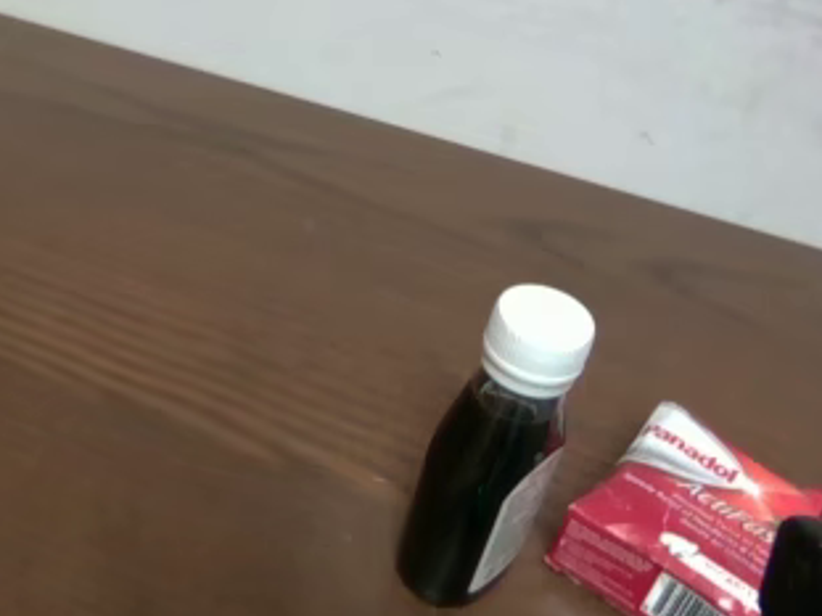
From this photo, how wide is the white cap? 0.028 metres
Which is the more faraway one, the white cap or the red box? the red box
